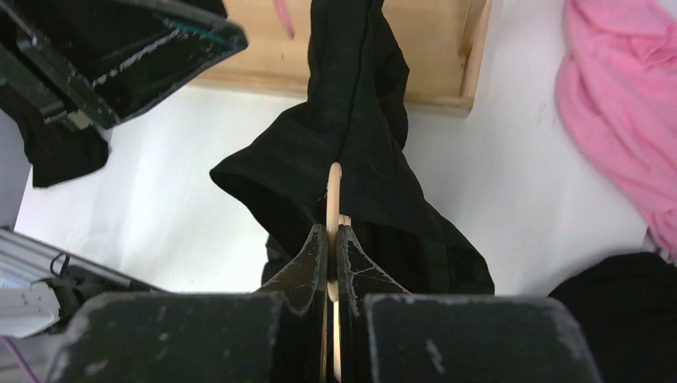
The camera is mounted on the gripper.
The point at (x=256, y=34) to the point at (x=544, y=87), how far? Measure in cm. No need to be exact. 49 cm
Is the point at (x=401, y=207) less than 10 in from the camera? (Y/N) Y
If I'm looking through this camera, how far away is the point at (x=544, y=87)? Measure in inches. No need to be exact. 20 in
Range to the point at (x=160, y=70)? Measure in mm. 174 mm
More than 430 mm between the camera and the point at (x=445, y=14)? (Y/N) Y
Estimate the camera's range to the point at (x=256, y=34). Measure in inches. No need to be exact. 24 in
